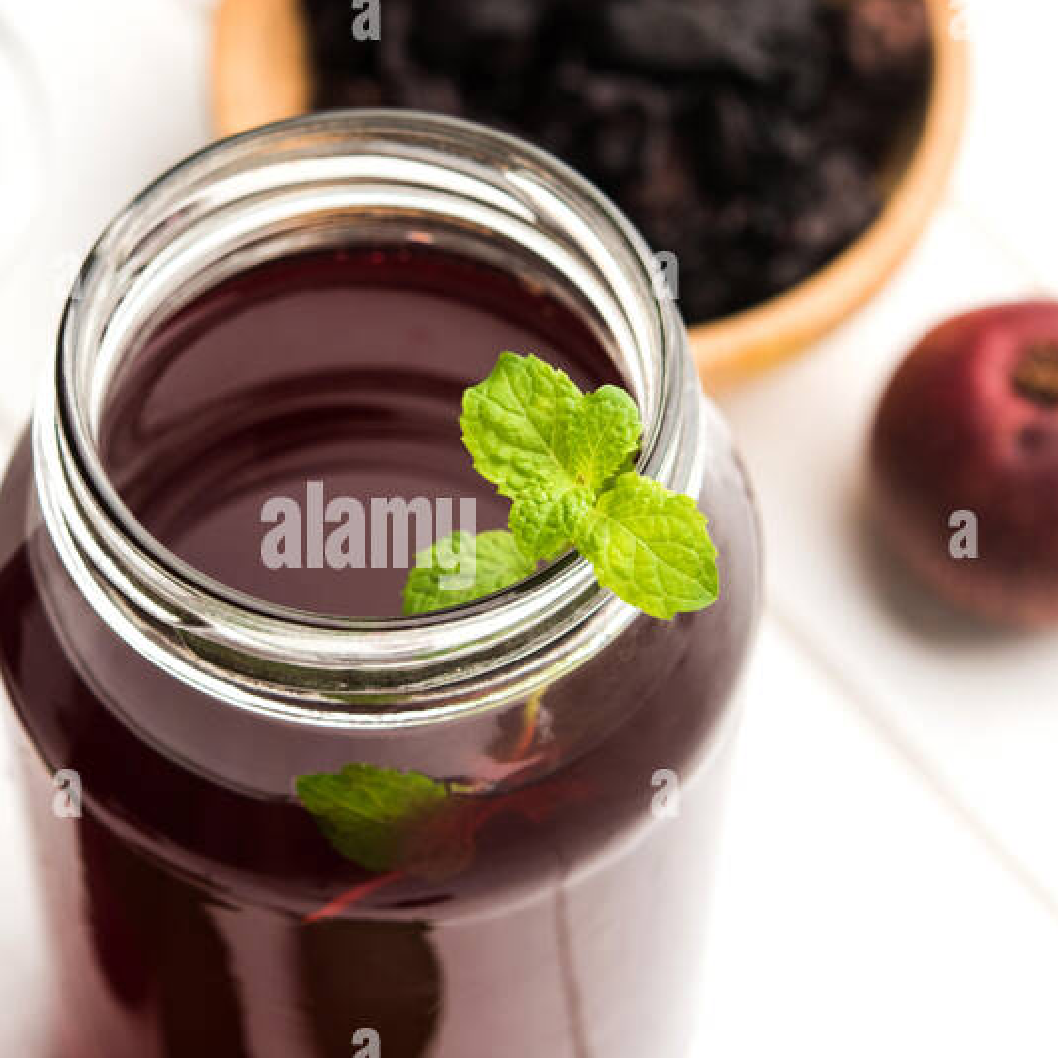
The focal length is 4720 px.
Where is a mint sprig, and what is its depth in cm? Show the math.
Pixel: (546, 523)
Edges: (363, 865), (628, 395)
Size in the image = √((628 - 363)² + (865 - 395)²) = 540 px
True size ≈ 5.4 cm
Depth = focal length × true size / size in the image = 4720 × 5.4 / 540 = 47.2 cm
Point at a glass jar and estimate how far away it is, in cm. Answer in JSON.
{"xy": [248, 694], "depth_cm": 47.2}
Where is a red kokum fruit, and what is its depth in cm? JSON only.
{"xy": [1039, 461], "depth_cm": 59.7}
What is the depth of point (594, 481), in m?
0.465
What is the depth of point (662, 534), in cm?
46.0
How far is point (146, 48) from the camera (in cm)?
65.2
